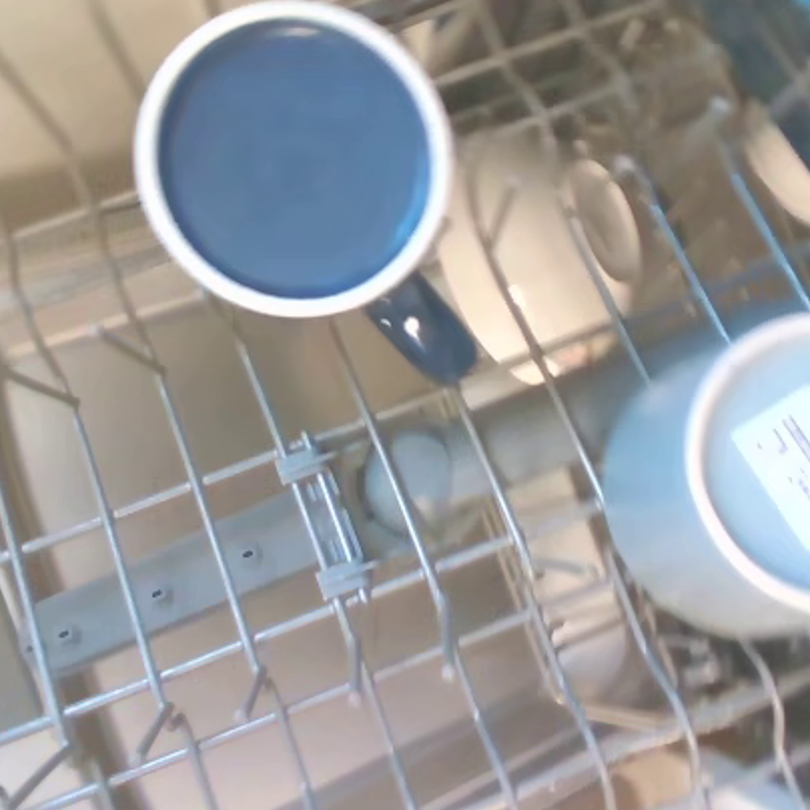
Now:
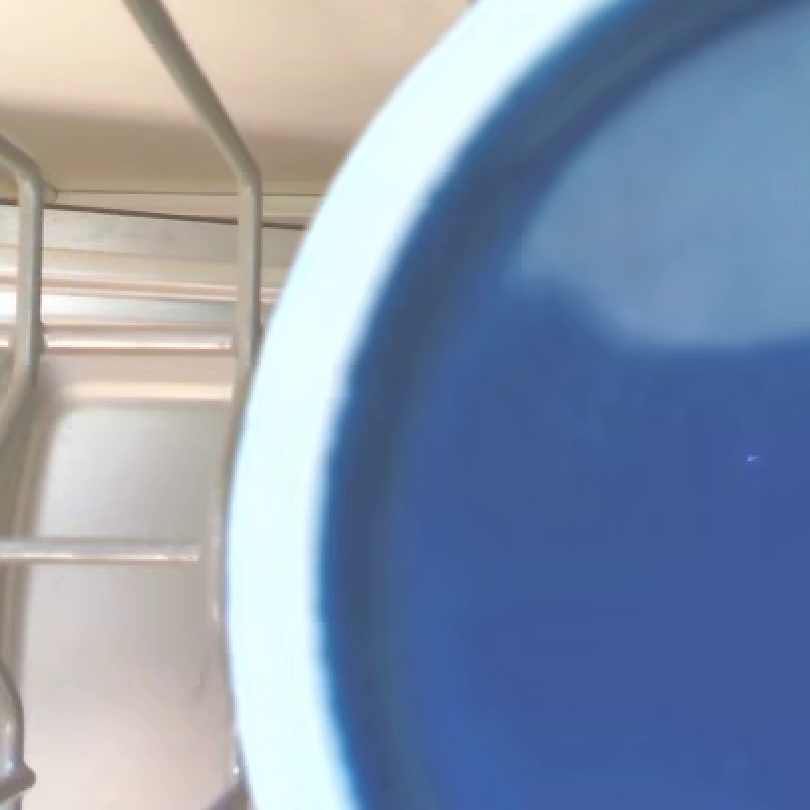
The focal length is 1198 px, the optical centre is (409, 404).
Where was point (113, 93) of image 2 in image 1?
out of view
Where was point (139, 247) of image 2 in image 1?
[12, 255]
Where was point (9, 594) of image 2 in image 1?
[16, 486]
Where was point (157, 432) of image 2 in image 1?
[68, 364]
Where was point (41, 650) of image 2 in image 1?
[49, 515]
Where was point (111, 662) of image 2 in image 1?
[95, 510]
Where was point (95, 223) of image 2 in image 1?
out of view
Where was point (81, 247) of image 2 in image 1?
out of view
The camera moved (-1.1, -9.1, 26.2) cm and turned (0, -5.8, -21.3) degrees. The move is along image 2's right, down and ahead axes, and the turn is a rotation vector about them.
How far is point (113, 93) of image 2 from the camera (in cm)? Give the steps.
Match in image 1: out of view, so can't triangulate
Estimated depth ≈ 46.6 cm
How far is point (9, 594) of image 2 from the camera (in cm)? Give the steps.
Match in image 1: (16, 486)
Lens distortion: small
Without the rotation = (16, 486) rotated by (0, 5.8, 21.3) degrees = (141, 361)
Disparity in y = 361 - 594 = -233 px
Pixels from centre = 361 - 404 = -43 px
Depth = (focal length · move down - pixels from centre · move ahead) / disparity = (1198 · (-9.1) - (-43) · 26.2) / (-233) = (-10901.8 - (-1126.6)) / (-233) = -9775.2 / (-233) = 42.0 cm
